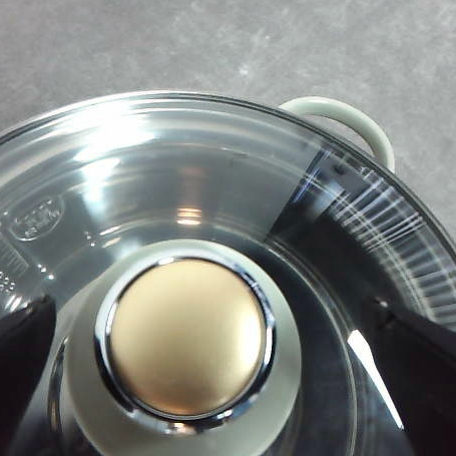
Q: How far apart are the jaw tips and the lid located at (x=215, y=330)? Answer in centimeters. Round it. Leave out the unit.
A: 2
